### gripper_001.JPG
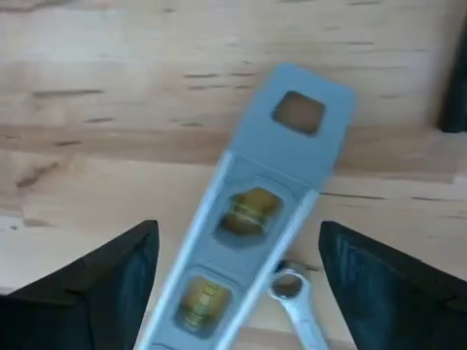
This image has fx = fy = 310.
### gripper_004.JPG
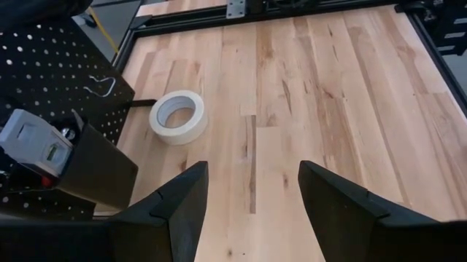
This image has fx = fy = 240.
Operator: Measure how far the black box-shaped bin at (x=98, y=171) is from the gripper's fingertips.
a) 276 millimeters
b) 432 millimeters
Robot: a)
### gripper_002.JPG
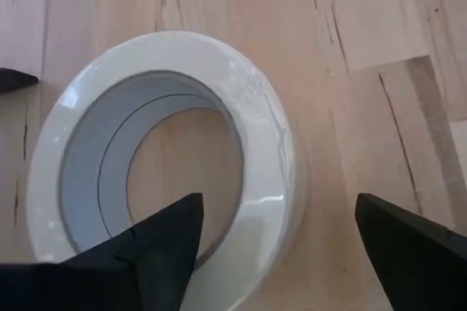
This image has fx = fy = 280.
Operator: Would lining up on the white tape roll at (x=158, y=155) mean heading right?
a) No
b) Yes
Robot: a)
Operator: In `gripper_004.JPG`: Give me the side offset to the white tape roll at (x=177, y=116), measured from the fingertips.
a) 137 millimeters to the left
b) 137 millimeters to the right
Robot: a)
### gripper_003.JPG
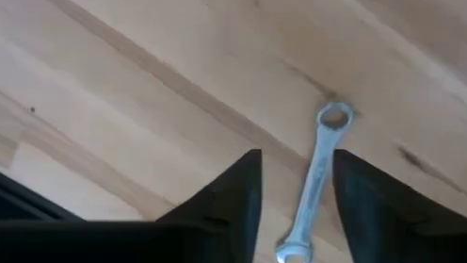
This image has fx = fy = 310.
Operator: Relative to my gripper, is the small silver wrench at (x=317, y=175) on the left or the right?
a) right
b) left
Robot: a)
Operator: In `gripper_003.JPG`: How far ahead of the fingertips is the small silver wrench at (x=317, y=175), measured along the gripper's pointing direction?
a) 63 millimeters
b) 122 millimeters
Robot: a)
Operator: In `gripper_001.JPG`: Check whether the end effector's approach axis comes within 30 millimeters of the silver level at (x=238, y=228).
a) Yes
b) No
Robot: a)
